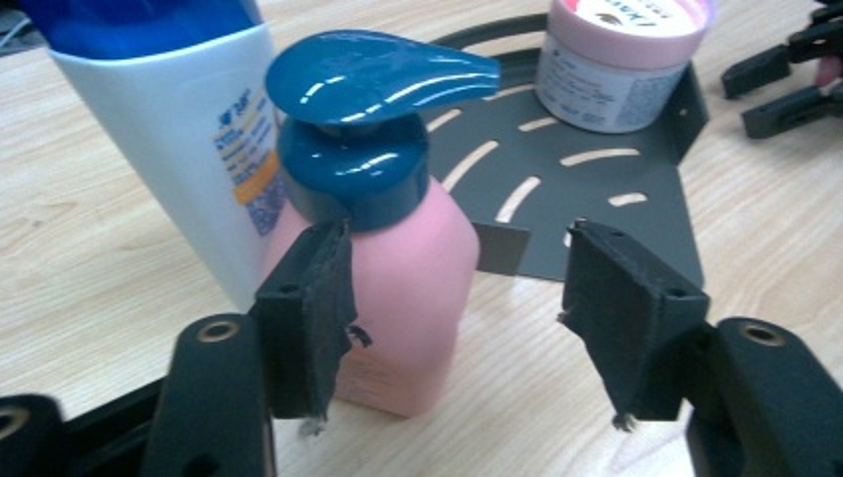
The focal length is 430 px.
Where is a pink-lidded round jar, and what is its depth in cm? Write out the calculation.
Location: (621, 44)
Edges: (539, 66), (684, 66)
Apparent span = 684 − 539 = 145 px
True span ≈ 8.7 cm
Depth = focal length × true span / apparent span = 430 × 8.7 / 145 = 25.8 cm
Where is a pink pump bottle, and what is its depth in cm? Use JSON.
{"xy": [352, 80], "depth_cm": 7.3}
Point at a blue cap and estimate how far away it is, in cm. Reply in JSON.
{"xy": [92, 28], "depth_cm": 8.5}
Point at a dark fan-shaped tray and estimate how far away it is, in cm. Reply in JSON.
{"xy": [533, 173], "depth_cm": 27.3}
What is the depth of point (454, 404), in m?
0.191
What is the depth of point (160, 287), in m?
0.223
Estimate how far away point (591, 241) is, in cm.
9.4
